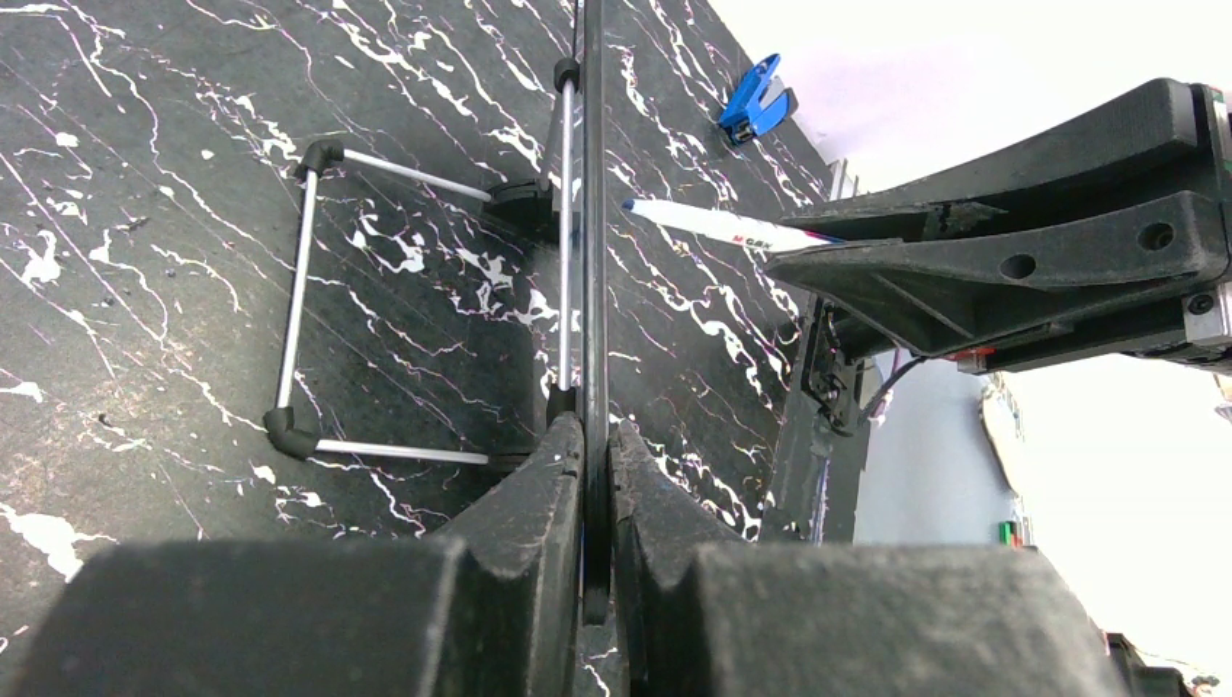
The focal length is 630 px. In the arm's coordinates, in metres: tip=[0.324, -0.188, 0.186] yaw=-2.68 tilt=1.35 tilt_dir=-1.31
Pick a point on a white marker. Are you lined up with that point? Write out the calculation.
White marker: at (741, 231)
Spot straight below the gripper: (324, 512)
Gap right in the image: about 0.068 m
Gap up in the image: about 0.086 m
Image right, in the arm's axes = (cos(yaw), sin(yaw)) = (cos(-2.68), sin(-2.68)) = (-0.895, -0.445)
Image up, in the arm's axes = (-sin(yaw), cos(yaw)) = (0.445, -0.895)
Move = gap right * image right + gap up * image up = 0.068 * (-0.895, -0.445) + 0.086 * (0.445, -0.895) = (-0.023, -0.107) m
Target = tip + move = (0.324, -0.188) + (-0.023, -0.107) = (0.301, -0.295) m
Distance to move = sqrt((-0.023)^2 + (-0.107)^2) = 0.109 m
Lined up (within 0.02 m)? 0.109 >= 0.02, so no
